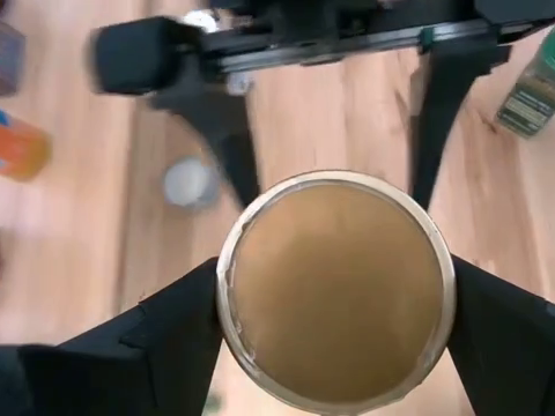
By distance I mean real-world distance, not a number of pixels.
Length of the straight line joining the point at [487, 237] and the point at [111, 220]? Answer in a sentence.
They're about 33.2 cm apart.
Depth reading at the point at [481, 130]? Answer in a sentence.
I'd estimate 37.4 cm.
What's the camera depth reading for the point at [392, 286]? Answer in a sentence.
It's about 9.3 cm away.
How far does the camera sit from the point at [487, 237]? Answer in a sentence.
The point at [487, 237] sits about 34.8 cm away.
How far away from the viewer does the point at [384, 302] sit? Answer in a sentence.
I'd estimate 9.3 cm.
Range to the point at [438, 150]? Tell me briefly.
Depth: 15.0 cm.
